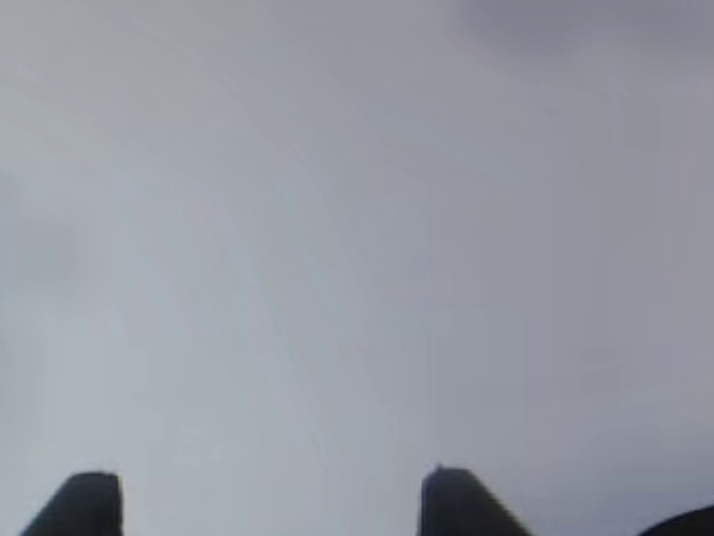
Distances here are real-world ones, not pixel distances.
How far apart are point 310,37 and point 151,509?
147 millimetres

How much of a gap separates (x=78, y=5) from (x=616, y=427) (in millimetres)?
197

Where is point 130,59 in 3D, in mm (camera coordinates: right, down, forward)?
(-66, -61, 304)

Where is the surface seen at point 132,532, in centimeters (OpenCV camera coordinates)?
(-6.8, 8.0, 31.5)

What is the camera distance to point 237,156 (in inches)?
12.06

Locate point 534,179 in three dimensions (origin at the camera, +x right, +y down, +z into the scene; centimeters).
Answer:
(5.0, -2.5, 30.7)

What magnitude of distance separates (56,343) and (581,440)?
15.6 cm

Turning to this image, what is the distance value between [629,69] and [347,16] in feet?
0.26

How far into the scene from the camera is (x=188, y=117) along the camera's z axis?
0.31 m

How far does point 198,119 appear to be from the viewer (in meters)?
0.31

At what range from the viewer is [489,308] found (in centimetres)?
31.0

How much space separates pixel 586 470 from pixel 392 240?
0.282ft

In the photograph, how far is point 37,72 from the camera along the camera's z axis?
30.5 centimetres

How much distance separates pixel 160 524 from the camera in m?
0.32

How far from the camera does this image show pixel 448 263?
1.013 feet

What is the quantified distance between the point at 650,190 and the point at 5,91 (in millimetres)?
188

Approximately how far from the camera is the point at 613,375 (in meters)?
0.31

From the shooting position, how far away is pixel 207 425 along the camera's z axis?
0.31 m
